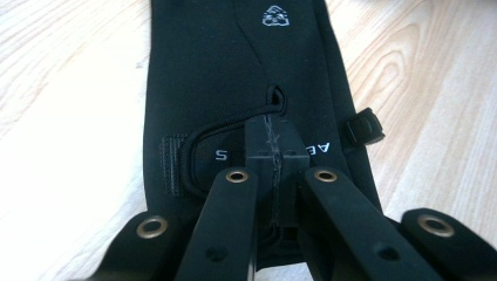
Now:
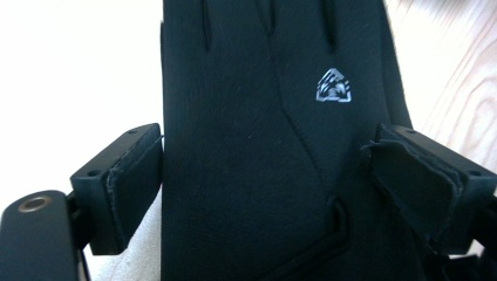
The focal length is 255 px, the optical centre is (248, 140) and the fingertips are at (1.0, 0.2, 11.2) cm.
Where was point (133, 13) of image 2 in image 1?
out of view
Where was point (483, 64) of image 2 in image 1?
[393, 42]
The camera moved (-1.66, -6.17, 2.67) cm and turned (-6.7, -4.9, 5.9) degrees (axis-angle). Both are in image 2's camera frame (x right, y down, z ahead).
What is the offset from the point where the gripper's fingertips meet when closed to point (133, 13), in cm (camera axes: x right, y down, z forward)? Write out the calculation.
Match in image 1: out of view, so can't triangulate
Depth ≈ 13.5 cm
Right of the camera = (x - centre x) * depth / focal length = (133 - 248) * 13.5 / 255 = -6.1 cm
Down from the camera = (y - centre y) * depth / focal length = (13 - 140) * 13.5 / 255 = -6.7 cm
Offset = (right, down, depth) - fingertips = (-6.1, -6.7, 13.5) - (1.0, 0.2, 11.2) = (-7.1, -6.9, 2.3) cm
If I closed now, would that point be between the fingertips? no
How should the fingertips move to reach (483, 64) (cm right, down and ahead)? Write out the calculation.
Match in image 1: (393, 42)
Lens distortion: small
Without the rotation = (393, 42) rotated by (6.7, 4.9, -5.9) degrees = (419, -18)
Shift in y = -18 - 64 = -82 px
Pixels from centre = -18 - 140 = -158 px
Depth = (focal length * move down - pixels from centre * move ahead) / shift = (255 * (-6.17) - (-158) * 2.67) / (-82) = (-1573.35 - (-421.86)) / (-82) = -1151.49 / (-82) = 14.0 cm
Right of the camera = (x - centre x) * depth / focal length = (483 - 248) * 14.0 / 255 = 12.9 cm
Down from the camera = (y - centre y) * depth / focal length = (64 - 140) * 14.0 / 255 = -4.2 cm
Offset = (right, down, depth) - fingertips = (12.9, -4.2, 14.0) - (1.0, 0.2, 11.2) = (11.9, -4.4, 2.8) cm
If I closed now, would that point be between the fingertips? no
